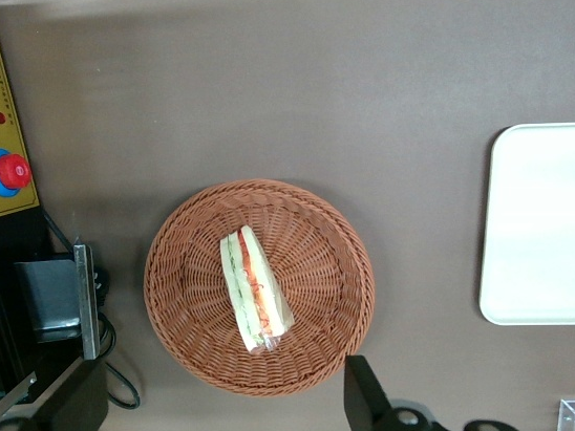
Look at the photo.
<question>Checking: how far is the round reddish-brown basket located at (327, 284) from my camera right now in centimetres?</question>
<answer>About 54.7 centimeters.</answer>
<question>Locate the sandwich and estimate the distance from the camera (centimetres).</question>
<answer>(253, 286), 47.3 centimeters</answer>
<question>Locate a cream tray and estimate the distance from the camera (centimetres).</question>
<answer>(555, 221), 52.9 centimeters</answer>
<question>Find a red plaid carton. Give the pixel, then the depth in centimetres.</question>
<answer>I can't see the red plaid carton here.</answer>
<question>Is it the spot at (190, 219) or the spot at (281, 422) that's closer to the camera?</question>
<answer>The spot at (190, 219).</answer>
